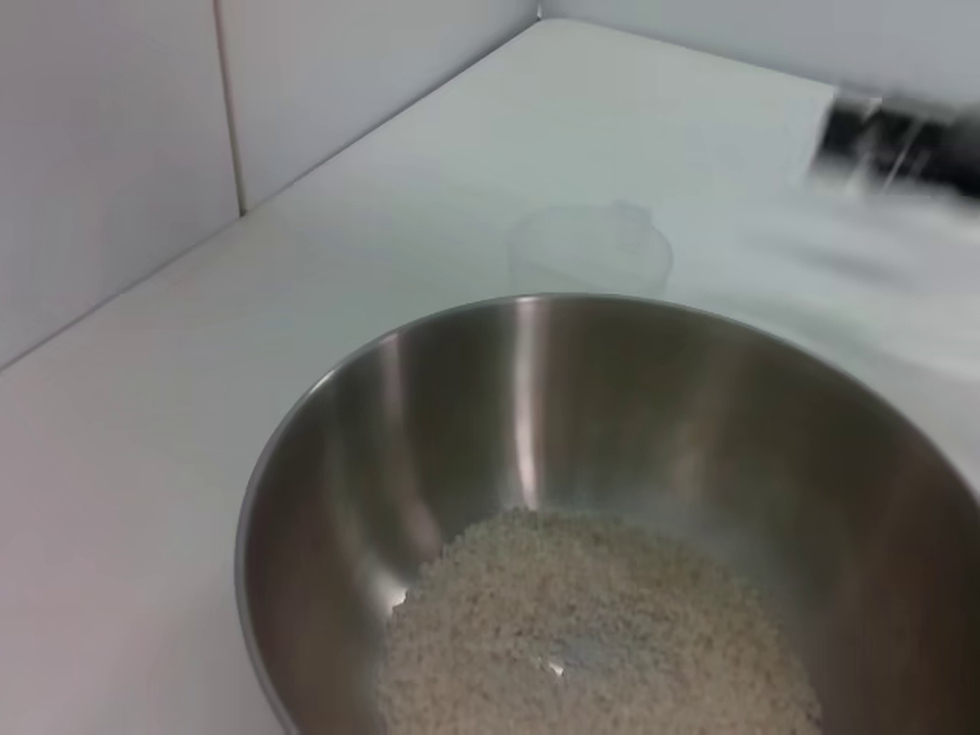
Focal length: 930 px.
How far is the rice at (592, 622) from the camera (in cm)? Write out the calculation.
Real size ≈ 13.8 cm
Endpoints: (389, 622), (774, 622)
Size in the image = 774 − 389 = 385 px
Distance from the camera = focal length × real size / size in the image = 930 × 13.8 / 385 = 33.3 cm
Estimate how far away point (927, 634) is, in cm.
29.2
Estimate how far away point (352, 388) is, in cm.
31.8
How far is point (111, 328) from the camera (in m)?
0.46
